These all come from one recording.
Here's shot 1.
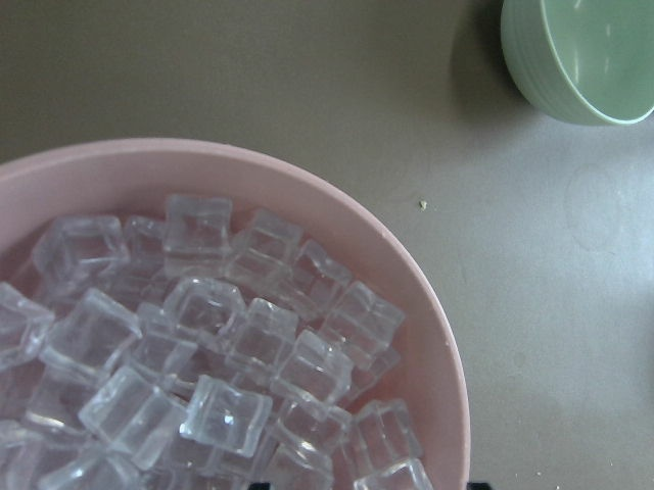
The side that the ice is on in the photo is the left.
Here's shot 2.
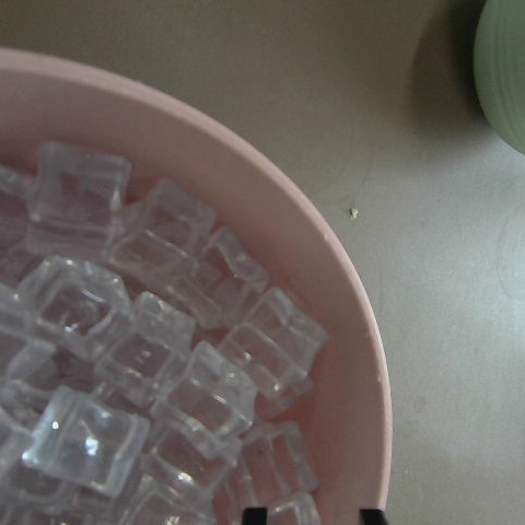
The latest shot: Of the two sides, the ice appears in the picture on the left.
